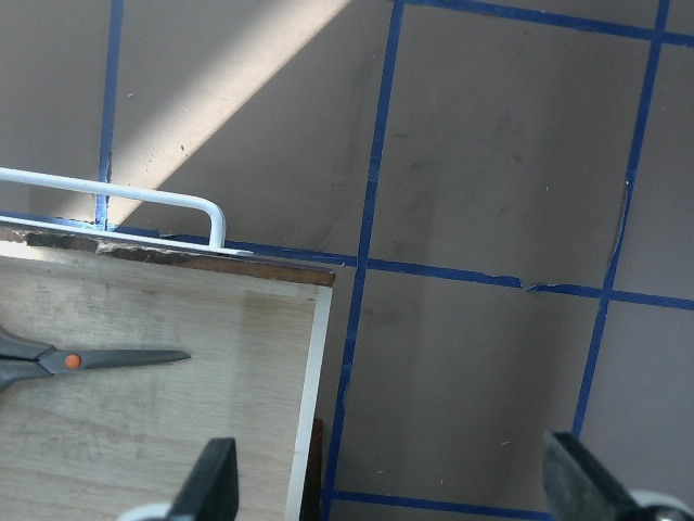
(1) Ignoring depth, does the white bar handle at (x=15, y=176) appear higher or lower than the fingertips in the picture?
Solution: In the picture, the white bar handle at (x=15, y=176) appears higher than the fingertips.
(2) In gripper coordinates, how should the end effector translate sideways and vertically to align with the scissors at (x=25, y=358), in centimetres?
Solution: The in-plane displacement from the gripper axis to the scissors at (x=25, y=358) amounts to 23.7 centimetres to the left and 2.8 centimetres down.
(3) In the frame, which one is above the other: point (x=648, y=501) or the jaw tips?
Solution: The jaw tips appear above point (x=648, y=501) in the frame.
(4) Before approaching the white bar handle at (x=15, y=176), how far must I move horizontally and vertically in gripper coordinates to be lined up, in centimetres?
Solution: In the gripper's own frame, pointing the fingers straight at the white bar handle at (x=15, y=176) calls for a shift of 22.4 centimetres to the left and 9.5 centimetres up.
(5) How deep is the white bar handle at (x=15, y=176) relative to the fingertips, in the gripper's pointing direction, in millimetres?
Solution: Only counting the approach direction, the white bar handle at (x=15, y=176) is forward of the fingertip plane by 164 millimetres.
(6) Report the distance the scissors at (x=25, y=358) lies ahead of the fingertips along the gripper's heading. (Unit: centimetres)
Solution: The axial distance from the jaws to the scissors at (x=25, y=358) is 18.1 centimetres.
